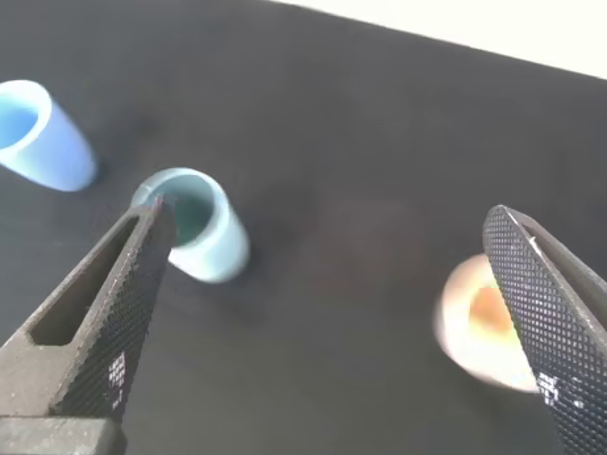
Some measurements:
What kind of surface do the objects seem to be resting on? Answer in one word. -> Table
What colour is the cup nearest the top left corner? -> Light blue
how much farther is point [156, 155] compared to the cream-white cup at [479, 321]
I need it in millimetres. Return JSON. -> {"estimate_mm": 161}
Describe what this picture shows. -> A gripper's two open fingers are seen from above a dark surface with a few pastel-coloured cups on it.
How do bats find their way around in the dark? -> Most bats make high-pitched sounds and listen for the echoes.
